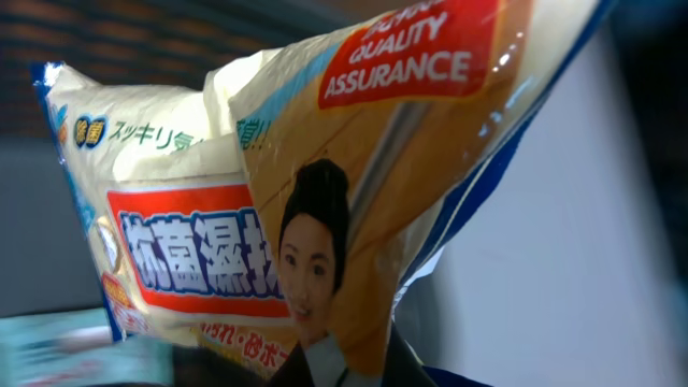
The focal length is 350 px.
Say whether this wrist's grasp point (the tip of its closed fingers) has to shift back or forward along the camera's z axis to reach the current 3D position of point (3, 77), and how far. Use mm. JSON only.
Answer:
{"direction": "forward", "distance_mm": 136}

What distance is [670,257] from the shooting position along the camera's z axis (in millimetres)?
456

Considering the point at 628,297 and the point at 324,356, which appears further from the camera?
the point at 628,297

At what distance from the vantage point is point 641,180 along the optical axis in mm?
475

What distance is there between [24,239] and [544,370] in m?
0.663

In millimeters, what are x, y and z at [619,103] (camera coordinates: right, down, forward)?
(388, -128, 491)

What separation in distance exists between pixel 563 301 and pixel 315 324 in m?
0.565

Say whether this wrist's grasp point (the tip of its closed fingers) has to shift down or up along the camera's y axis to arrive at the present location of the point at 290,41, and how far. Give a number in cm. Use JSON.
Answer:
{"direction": "up", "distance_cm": 14.9}

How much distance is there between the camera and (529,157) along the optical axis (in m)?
0.545

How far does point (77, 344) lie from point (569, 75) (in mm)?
661

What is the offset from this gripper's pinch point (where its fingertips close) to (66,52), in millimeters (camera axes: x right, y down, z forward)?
(-177, -124, 124)

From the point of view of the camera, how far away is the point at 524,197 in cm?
54.9

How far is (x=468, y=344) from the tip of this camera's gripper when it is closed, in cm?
60.3

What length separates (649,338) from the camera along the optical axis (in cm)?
44.9

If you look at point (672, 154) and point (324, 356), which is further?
point (672, 154)

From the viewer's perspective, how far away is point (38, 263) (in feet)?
0.979

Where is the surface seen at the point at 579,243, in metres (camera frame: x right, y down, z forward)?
(0.335, 0.071, 0.497)

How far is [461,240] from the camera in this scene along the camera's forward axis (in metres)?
0.619

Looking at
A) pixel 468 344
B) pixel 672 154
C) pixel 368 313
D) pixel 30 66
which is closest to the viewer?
pixel 368 313

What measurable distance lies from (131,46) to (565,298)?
59.8cm

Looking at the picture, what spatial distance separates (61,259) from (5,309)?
4.9 cm

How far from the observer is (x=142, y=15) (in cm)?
20.6

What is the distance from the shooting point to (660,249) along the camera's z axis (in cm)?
46.2

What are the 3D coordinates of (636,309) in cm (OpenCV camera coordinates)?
(38.4, 15.2, 45.6)

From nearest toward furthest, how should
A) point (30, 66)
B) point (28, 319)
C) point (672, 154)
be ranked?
point (30, 66) → point (28, 319) → point (672, 154)

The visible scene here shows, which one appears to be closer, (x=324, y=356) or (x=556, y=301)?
(x=324, y=356)

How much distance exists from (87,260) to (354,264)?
0.357m
